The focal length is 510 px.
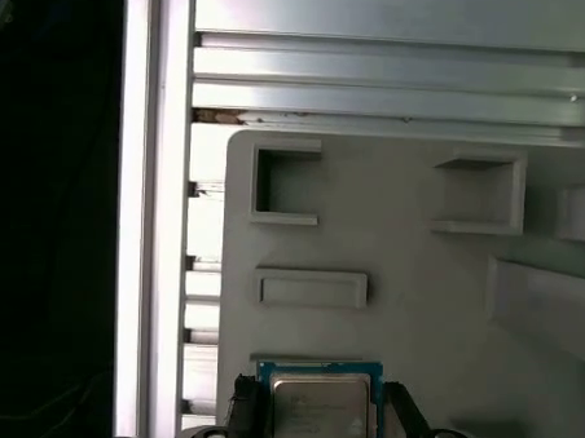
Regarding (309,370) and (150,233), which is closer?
(309,370)

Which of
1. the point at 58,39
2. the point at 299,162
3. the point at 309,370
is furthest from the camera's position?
the point at 58,39

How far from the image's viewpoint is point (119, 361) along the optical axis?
0.278 m

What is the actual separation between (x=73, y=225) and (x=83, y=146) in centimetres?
17.4

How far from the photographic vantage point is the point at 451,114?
0.910ft

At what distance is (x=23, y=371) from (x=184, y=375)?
1.042m

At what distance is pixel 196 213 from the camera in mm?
279

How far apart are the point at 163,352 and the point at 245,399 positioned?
0.504 ft

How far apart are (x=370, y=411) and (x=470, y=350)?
139mm

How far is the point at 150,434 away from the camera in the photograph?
28.1 cm

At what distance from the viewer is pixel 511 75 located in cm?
27.6

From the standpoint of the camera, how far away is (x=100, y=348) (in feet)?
3.704

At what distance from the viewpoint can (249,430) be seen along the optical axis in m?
0.122

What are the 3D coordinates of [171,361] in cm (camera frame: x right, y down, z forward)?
(-6.7, 7.8, 27.9)

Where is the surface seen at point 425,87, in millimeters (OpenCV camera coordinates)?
(71, -71, 277)

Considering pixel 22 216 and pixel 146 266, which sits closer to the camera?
pixel 146 266

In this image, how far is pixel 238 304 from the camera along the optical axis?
0.888 feet

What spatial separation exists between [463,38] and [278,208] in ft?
0.442

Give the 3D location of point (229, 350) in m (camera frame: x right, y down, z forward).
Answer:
(-0.034, 0.071, 0.272)

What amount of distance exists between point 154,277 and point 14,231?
0.998 meters

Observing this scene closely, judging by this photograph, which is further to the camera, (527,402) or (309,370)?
(527,402)

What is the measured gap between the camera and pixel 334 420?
15.1 centimetres

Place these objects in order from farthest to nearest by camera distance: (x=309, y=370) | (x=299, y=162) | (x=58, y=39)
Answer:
(x=58, y=39) > (x=299, y=162) > (x=309, y=370)
